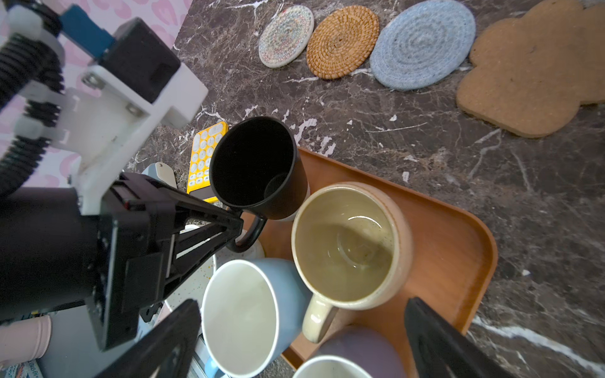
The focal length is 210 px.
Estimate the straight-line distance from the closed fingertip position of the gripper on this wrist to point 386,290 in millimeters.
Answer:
78

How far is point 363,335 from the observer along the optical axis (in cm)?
19.0

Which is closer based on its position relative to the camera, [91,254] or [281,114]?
[91,254]

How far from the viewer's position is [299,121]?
0.316m

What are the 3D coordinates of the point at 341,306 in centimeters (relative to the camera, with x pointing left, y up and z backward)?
(-3.0, -7.9, -15.3)

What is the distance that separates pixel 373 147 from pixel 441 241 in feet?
0.388

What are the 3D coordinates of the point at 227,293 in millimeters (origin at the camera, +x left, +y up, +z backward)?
(70, -93, -201)

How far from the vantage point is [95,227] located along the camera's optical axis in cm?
10.5

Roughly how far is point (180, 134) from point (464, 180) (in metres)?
0.493

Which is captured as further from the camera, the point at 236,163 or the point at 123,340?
the point at 236,163

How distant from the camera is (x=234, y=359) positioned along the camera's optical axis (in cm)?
17.4

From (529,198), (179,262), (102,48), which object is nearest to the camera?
(102,48)

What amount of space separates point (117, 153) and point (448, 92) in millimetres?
295

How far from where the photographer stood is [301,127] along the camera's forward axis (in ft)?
1.026

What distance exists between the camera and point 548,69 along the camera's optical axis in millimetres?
191

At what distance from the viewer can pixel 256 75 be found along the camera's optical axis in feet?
1.244

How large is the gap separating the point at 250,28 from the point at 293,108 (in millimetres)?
217

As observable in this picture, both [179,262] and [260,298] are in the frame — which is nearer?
[179,262]

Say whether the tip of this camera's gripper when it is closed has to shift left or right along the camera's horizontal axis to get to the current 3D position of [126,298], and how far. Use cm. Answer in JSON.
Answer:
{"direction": "left", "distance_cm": 8.0}

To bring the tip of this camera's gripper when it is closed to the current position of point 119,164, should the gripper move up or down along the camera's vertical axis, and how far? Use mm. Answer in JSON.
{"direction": "up", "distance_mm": 62}

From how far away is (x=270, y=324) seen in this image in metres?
0.206

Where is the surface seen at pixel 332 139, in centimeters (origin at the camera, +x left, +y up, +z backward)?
(-4.3, 6.2, -28.5)

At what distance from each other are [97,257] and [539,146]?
1.092ft

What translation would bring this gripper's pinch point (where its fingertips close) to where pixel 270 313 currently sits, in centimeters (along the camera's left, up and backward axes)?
(2.9, -6.8, -12.0)

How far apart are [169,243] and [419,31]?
32.5 cm

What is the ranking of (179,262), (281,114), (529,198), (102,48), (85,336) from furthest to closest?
(85,336)
(281,114)
(529,198)
(179,262)
(102,48)

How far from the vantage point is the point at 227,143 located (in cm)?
21.8
